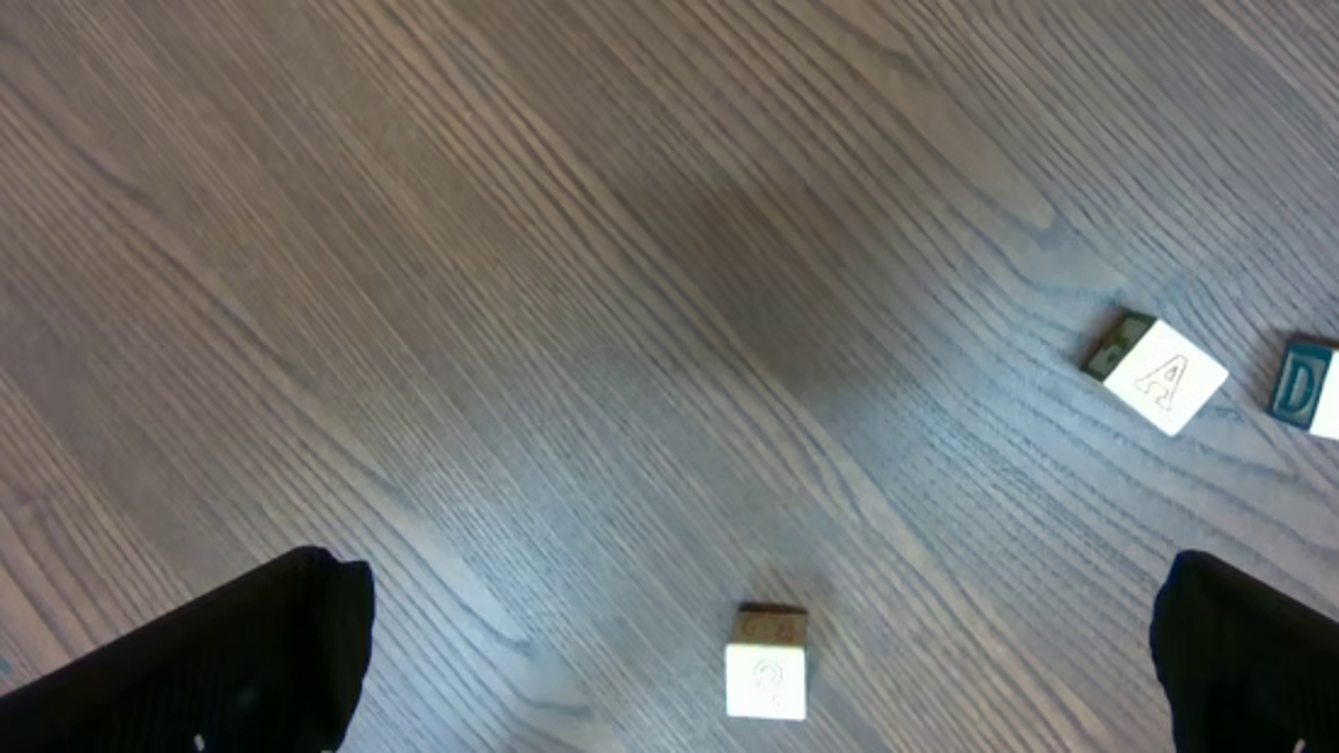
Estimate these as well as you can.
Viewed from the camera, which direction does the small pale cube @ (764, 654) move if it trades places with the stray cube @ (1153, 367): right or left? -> right
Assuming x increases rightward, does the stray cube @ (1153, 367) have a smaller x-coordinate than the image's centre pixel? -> no
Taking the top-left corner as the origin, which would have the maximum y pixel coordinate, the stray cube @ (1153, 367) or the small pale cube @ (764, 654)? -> the small pale cube
